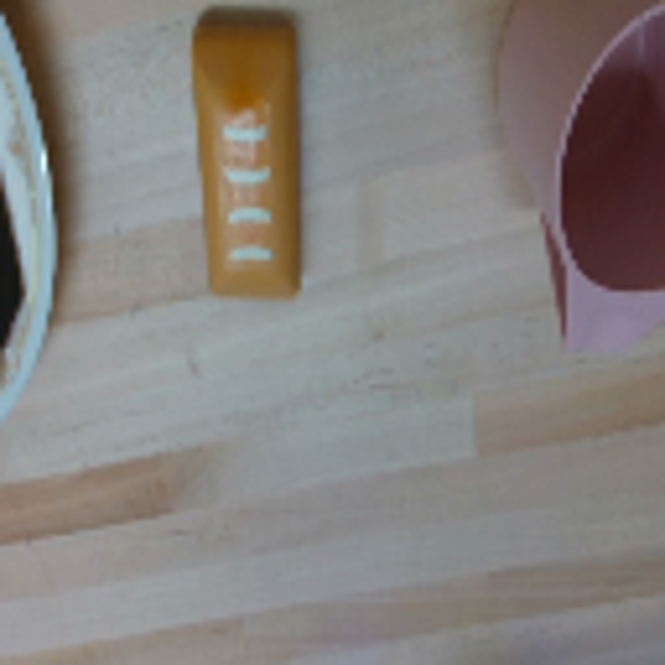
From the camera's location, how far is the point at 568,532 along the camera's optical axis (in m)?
0.39

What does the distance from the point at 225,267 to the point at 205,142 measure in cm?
4.5

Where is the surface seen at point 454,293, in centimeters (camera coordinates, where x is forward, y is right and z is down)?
(33.9, 6.4, -1.5)

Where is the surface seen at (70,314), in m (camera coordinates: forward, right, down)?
(0.339, -0.138, -0.006)

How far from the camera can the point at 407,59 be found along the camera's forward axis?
0.978 feet

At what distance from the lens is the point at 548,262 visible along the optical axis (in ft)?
1.08

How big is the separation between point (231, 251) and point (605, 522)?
257 mm

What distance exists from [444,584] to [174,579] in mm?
169

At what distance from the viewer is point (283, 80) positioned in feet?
0.93

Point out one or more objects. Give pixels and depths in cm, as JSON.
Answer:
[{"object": "pink mug", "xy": [605, 184], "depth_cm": 29.2}]

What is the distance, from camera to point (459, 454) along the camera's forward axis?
37.3 centimetres

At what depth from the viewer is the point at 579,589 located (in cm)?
40.9

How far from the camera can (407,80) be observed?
301 mm

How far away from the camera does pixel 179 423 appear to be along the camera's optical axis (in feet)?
1.19

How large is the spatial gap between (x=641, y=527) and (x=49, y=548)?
1.180 ft
